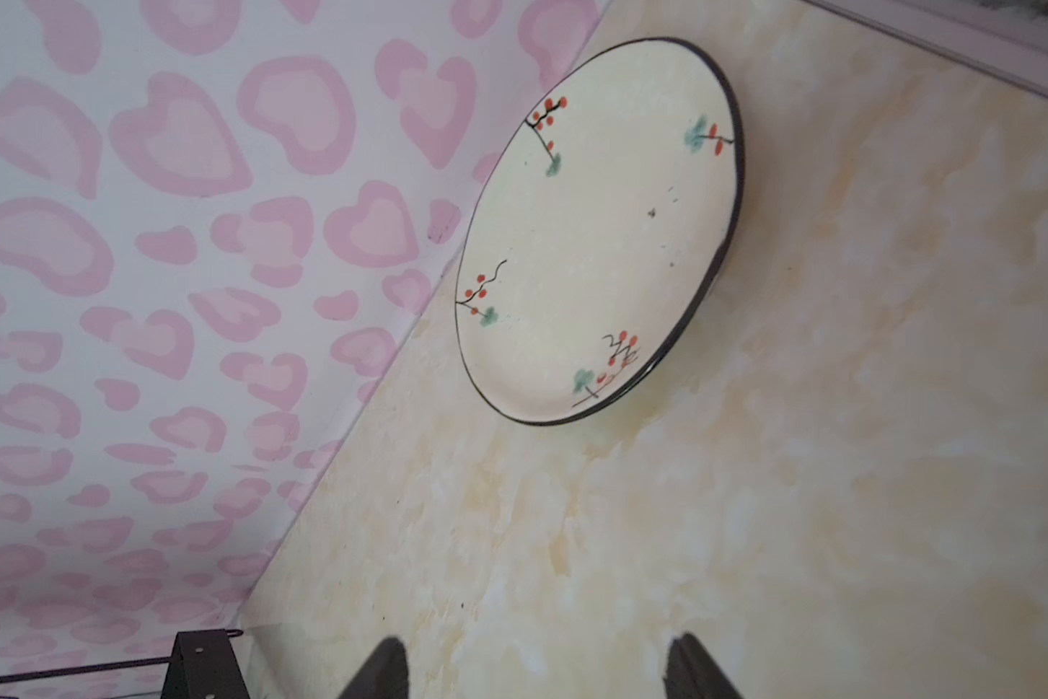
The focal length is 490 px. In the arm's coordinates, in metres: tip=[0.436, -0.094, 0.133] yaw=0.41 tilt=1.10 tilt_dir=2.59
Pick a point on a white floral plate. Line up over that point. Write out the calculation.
White floral plate: pixel (605, 213)
Where the gripper would land: (784, 626)
Error right in the image ~ -0.056 m
Error up in the image ~ 0.191 m
Image right, in the arm's axes = (cos(yaw), sin(yaw)) = (cos(0.41), sin(0.41)) = (0.917, 0.399)
Image up, in the arm's axes = (-sin(yaw), cos(yaw)) = (-0.399, 0.917)
Move = error right * image right + error up * image up = -0.056 * (0.917, 0.399) + 0.191 * (-0.399, 0.917) = (-0.128, 0.153) m
Target = tip + move = (0.436, -0.094) + (-0.128, 0.153) = (0.308, 0.059) m
Length of the move = sqrt((-0.128)**2 + 0.153**2) = 0.199 m
Lined up to begin with (within 0.02 m)? 0.199 >= 0.02, so no
